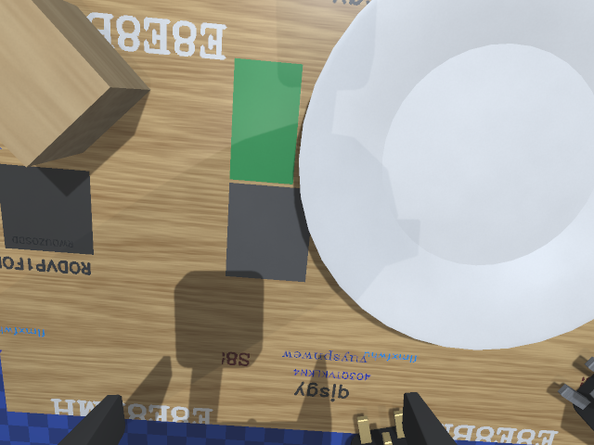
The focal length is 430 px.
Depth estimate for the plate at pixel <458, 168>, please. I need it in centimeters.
21.7 centimeters

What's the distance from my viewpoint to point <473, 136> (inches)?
8.4 inches

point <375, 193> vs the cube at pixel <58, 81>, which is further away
Point <375, 193>

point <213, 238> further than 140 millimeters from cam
Yes

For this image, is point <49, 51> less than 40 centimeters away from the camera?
Yes

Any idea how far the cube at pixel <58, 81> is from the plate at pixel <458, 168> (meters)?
0.183 meters

